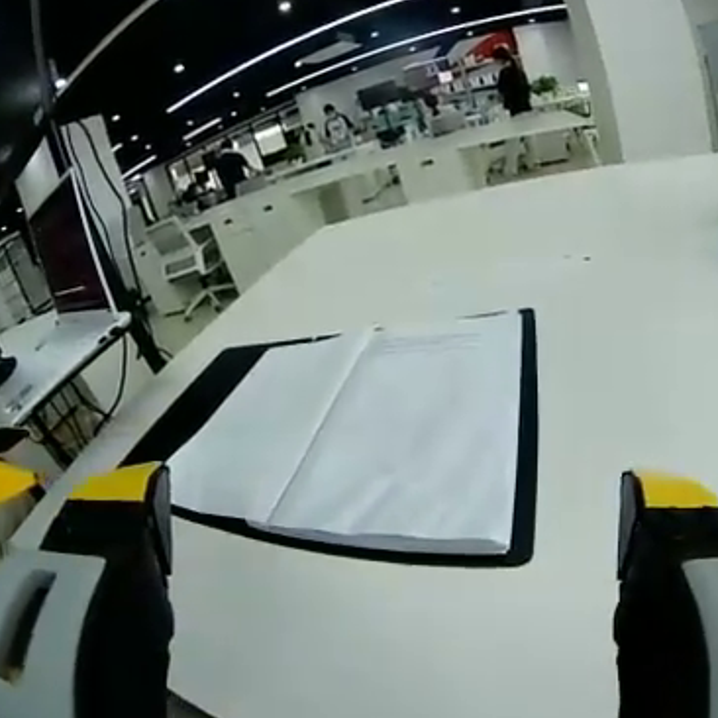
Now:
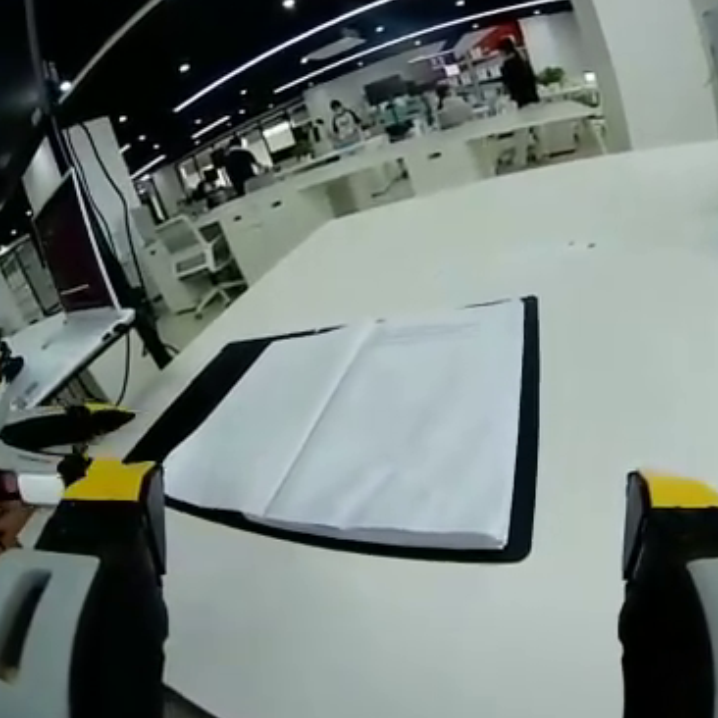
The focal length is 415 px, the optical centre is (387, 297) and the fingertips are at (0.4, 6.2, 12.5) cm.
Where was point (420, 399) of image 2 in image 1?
[422, 410]
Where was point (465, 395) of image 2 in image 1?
[466, 406]
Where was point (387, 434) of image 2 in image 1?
[389, 444]
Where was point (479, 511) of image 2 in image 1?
[482, 519]
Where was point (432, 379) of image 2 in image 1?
[433, 390]
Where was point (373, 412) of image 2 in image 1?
[375, 422]
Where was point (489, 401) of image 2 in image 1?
[490, 413]
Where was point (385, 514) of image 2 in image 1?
[389, 523]
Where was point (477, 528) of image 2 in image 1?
[480, 535]
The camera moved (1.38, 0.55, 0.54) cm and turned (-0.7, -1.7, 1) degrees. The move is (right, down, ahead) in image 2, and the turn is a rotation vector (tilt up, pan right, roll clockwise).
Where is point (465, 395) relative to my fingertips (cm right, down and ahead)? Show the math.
Same point in image 1: (466, 406)
Lens distortion: small
Corrected for the turn = (466, 406) rotated by (0.7, 1.7, -1) degrees = (480, 400)
Shift in x = 480 - 465 = 15 px
Pixels from centre = 480 - 387 = 93 px
Depth = (focal length * move right - pixels from centre * move ahead) / shift = (415 * 1.38 - 93 * 0.54) / 15 = (572.7 - 50.22) / 15 = 522.48 / 15 = 34.8 cm
Right of the camera ≈ 6.8 cm
Down from the camera ≈ 8.5 cm
Offset = (right, down, depth) - fingertips = (6.8, 8.5, 34.8) - (0.4, 6.2, 12.5) = (6.4, 2.3, 22.3) cm
Between the fingers? no
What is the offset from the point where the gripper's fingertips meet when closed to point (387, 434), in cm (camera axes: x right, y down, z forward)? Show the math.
Same point in image 1: (389, 444)
Lens distortion: small
Corrected for the turn = (389, 444) rotated by (0.7, 1.7, -1) degrees = (404, 438)
Shift in x = 404 - 387 = 17 px
Pixels from centre = 404 - 387 = 17 px
Depth = (focal length * move right - pixels from centre * move ahead) / shift = (415 * 1.38 - 17 * 0.54) / 17 = (572.7 - 9.18) / 17 = 563.52 / 17 = 33.1 cm
Right of the camera ≈ 0.0 cm
Down from the camera ≈ 11.4 cm
Offset = (right, down, depth) - fingertips = (0.0, 11.4, 33.1) - (0.4, 6.2, 12.5) = (-0.4, 5.2, 20.6) cm
Between the fingers? no
